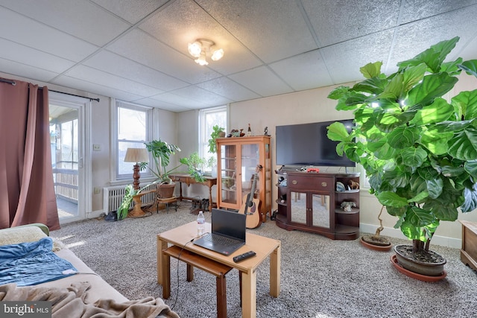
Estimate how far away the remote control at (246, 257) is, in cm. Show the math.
Edges: (233, 261), (255, 252)
Physical size across the view ≈ 16.0 cm
Size in pixels = √((255 − 233)² + (261 − 252)²) = 24 px
Focal length ≈ 190 px
Distance = focal length × physical size ÷ size in pixels = 190 × 16.0 ÷ 24 = 126.7 cm
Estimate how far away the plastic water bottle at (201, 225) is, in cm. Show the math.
Edges: (200, 210), (202, 235)
Physical size across the view ≈ 23.0 cm
Size in pixels = √((202 − 200)² + (235 − 210)²) = 25 px
Distance = focal length × physical size ÷ size in pixels = 190 × 23.0 ÷ 25 = 174.8 cm
